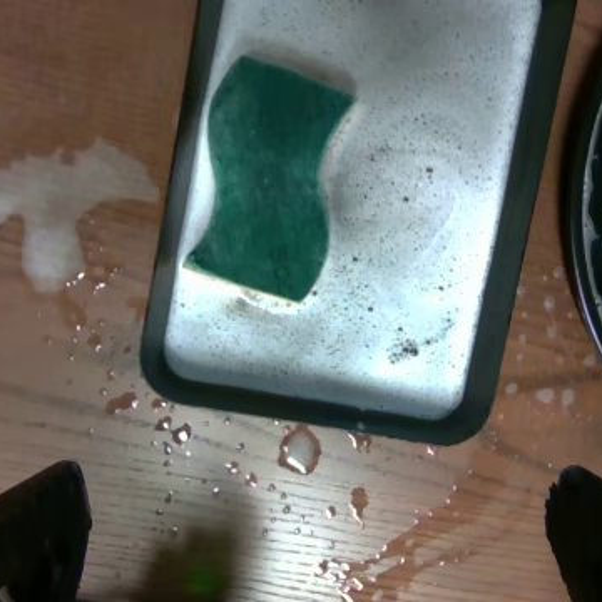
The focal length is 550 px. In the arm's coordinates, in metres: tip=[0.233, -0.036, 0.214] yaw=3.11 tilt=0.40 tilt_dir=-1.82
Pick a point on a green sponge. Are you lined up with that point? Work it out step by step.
Green sponge: at (275, 176)
Going straight down, the gripper lands at: (284, 336)
Gap right in the image ≈ -0.006 m
Gap up in the image ≈ 0.086 m
Image right, in the arm's axes = (cos(yaw), sin(yaw)) = (cos(3.11), sin(3.11)) = (-1.000, 0.032)
Image up, in the arm's axes = (-sin(yaw), cos(yaw)) = (-0.032, -1.000)
Move = gap right × image right + gap up × image up = -0.006 × (-1.000, 0.032) + 0.086 × (-0.032, -1.000) = (0.003, -0.086) m
Target = tip + move = (0.233, -0.036) + (0.003, -0.086) = (0.236, -0.122) m
Length of the move = √(0.003² + (-0.086)²) = 0.086 m
Lined up (within 0.02 m)? 0.086 ≥ 0.02, so no
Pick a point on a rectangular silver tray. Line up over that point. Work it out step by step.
Rectangular silver tray: at (450, 251)
Going straight down, the gripper lands at: (284, 336)
Gap right in the image ≈ 0.094 m
Gap up in the image ≈ 0.049 m
Image right, in the arm's axes = (cos(yaw), sin(yaw)) = (cos(3.11), sin(3.11)) = (-1.000, 0.032)
Image up, in the arm's axes = (-sin(yaw), cos(yaw)) = (-0.032, -1.000)
Move = gap right × image right + gap up × image up = 0.094 × (-1.000, 0.032) + 0.049 × (-0.032, -1.000) = (-0.096, -0.046) m
Target = tip + move = (0.233, -0.036) + (-0.096, -0.046) = (0.137, -0.082) m
Length of the move = √((-0.096)² + (-0.046)²) = 0.106 m
Lined up before moving (within 0.02 m)? 0.106 ≥ 0.02, so no
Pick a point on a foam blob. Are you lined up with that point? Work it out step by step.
Foam blob: at (49, 199)
Going straight down, the gripper lands at: (284, 336)
Gap right in the image ≈ -0.132 m
Gap up in the image ≈ 0.076 m
Image right, in the arm's axes = (cos(yaw), sin(yaw)) = (cos(3.11), sin(3.11)) = (-1.000, 0.032)
Image up, in the arm's axes = (-sin(yaw), cos(yaw)) = (-0.032, -1.000)
Move = gap right × image right + gap up × image up = -0.132 × (-1.000, 0.032) + 0.076 × (-0.032, -1.000) = (0.130, -0.080) m
Target = tip + move = (0.233, -0.036) + (0.130, -0.080) = (0.363, -0.116) m
Length of the move = √(0.130² + (-0.080)²) = 0.153 m
Lined up (within 0.02 m)? 0.153 ≥ 0.02, so no
